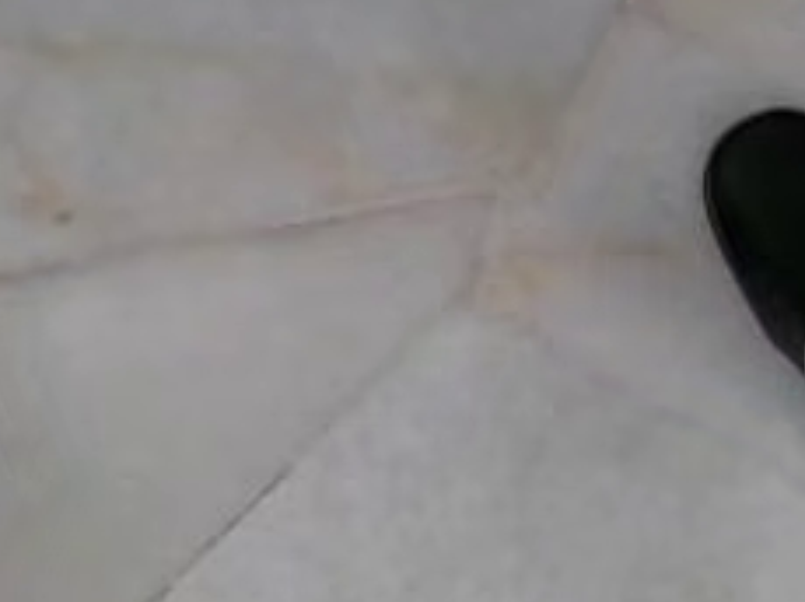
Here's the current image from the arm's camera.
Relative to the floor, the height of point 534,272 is 0in.
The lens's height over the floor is 25in.
